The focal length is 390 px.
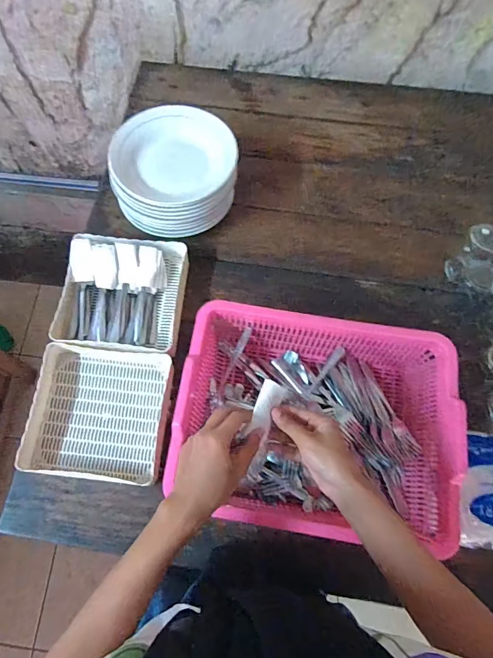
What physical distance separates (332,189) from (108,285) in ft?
1.658

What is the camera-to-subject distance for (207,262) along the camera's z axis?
0.774m

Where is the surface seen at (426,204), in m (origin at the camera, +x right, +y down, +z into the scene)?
(0.355, -0.243, 0.839)

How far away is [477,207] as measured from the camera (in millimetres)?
855

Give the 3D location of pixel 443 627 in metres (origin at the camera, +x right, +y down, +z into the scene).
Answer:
(0.183, 0.281, 0.362)

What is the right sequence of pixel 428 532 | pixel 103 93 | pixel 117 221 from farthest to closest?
pixel 103 93
pixel 117 221
pixel 428 532

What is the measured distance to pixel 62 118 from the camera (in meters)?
1.225

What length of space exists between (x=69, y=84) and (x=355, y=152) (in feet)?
2.723

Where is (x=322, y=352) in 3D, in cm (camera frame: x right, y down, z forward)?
(12.5, 4.4, 67.8)

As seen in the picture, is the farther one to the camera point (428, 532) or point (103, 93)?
point (103, 93)

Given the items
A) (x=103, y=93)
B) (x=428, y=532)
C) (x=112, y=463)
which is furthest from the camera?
(x=103, y=93)

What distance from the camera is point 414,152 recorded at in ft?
3.003

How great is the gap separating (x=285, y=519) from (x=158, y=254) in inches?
19.29

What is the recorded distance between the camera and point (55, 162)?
1.381 metres

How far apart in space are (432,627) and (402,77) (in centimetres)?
111.7

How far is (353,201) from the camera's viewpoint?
33.78 inches

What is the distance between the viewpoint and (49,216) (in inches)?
60.20

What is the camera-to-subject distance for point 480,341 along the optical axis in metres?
0.724

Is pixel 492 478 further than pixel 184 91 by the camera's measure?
No

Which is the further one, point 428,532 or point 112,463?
point 112,463

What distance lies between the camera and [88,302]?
701mm

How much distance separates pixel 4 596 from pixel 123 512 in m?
0.823

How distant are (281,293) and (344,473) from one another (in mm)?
433
